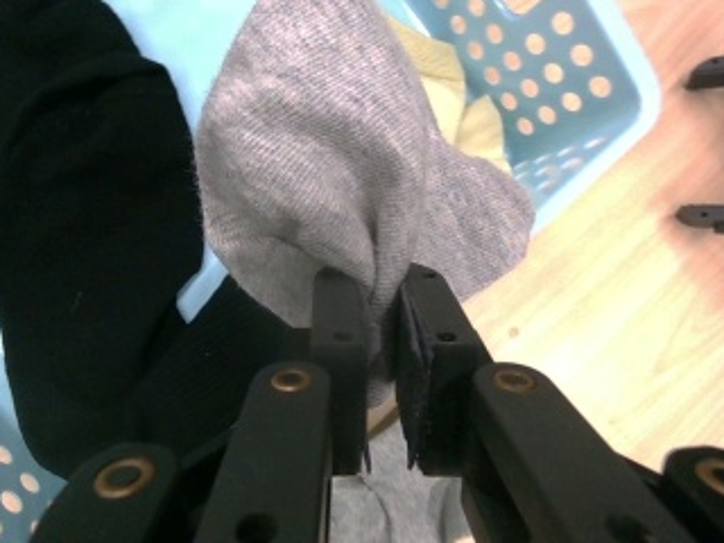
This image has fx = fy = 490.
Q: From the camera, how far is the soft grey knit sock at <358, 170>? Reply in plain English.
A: The soft grey knit sock at <358, 170> appears at a camera distance of 0.096 m.
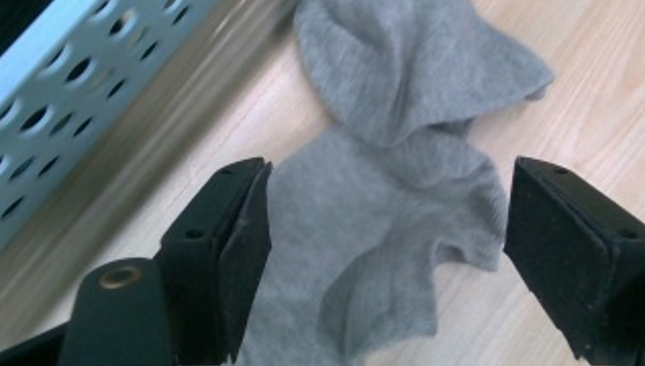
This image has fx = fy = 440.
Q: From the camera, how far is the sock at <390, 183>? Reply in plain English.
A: The sock at <390, 183> appears at a camera distance of 0.166 m.
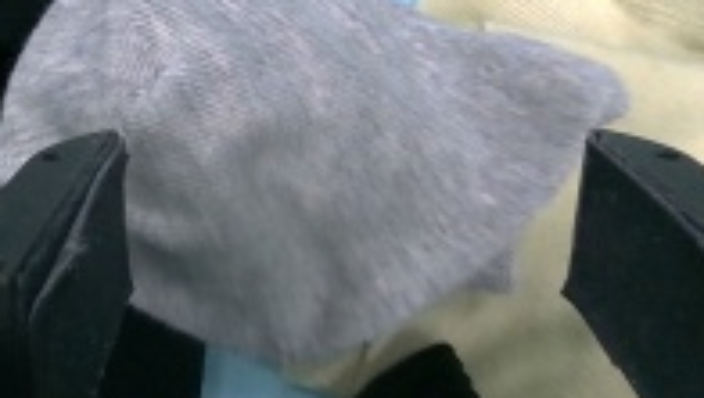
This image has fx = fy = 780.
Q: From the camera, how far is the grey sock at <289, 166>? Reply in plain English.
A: The grey sock at <289, 166> appears at a camera distance of 0.116 m.
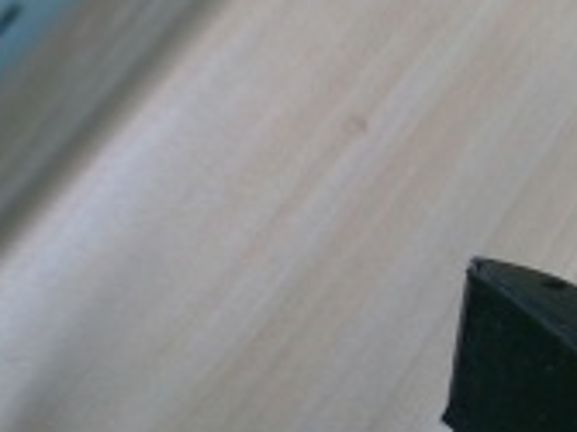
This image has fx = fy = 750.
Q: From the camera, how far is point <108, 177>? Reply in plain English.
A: Point <108, 177> appears at a camera distance of 0.171 m.
